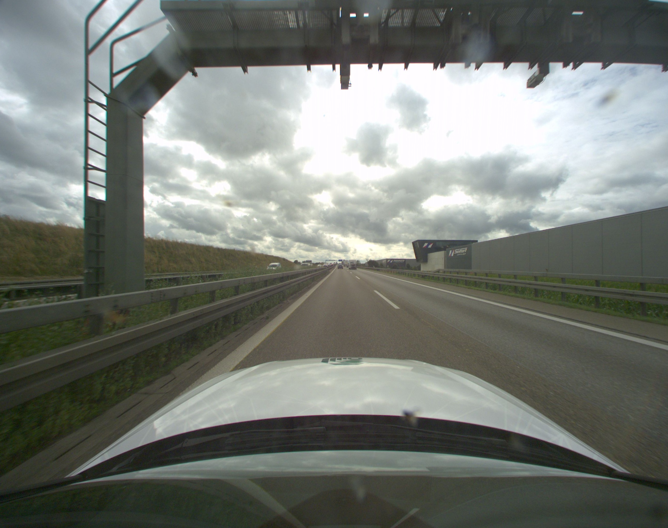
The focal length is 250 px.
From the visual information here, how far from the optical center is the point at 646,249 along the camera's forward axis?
48.1 m

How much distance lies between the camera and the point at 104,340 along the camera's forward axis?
2711 mm

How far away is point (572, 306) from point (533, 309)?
79.7 inches

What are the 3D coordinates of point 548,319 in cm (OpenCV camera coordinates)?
(565, 150, 673)

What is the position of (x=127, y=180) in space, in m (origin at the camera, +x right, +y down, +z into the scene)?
(-3.61, -1.37, 4.27)

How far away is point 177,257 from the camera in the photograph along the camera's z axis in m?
38.7

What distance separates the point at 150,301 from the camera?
3575 mm

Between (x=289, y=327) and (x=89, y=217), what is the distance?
4.21 meters

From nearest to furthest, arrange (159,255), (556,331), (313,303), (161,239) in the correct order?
(556,331) → (313,303) → (159,255) → (161,239)

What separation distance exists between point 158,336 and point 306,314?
14.5 feet

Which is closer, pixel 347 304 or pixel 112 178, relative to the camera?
pixel 112 178

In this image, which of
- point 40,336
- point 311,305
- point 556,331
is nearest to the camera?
point 40,336

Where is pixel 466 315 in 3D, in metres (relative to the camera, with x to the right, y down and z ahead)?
(3.69, 1.52, 7.21)

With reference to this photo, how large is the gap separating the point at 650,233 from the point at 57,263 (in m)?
87.7

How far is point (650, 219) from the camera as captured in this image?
4786 cm

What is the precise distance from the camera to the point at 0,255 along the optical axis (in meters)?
18.2

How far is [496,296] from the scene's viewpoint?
11.8 m

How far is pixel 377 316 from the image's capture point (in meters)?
7.29

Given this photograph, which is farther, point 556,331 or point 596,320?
point 596,320

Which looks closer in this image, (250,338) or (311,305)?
(250,338)

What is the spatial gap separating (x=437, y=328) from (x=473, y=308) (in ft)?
10.9

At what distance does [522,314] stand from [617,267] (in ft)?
233

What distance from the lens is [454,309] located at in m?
8.19
